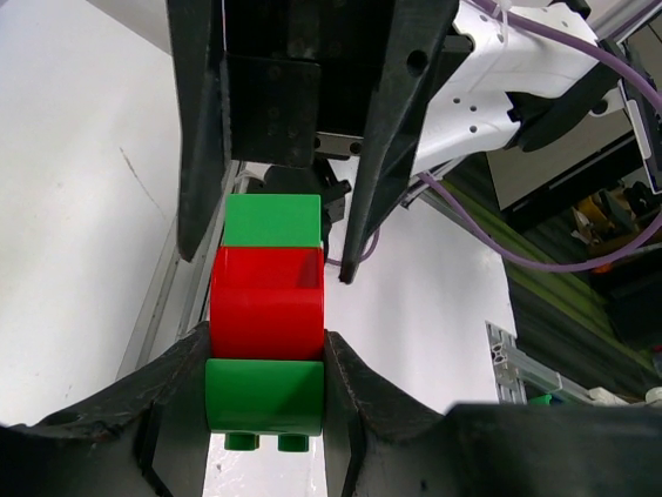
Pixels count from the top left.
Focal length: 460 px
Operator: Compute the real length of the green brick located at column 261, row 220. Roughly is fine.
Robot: ~3cm.
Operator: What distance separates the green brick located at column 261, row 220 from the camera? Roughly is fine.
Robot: ~15cm.
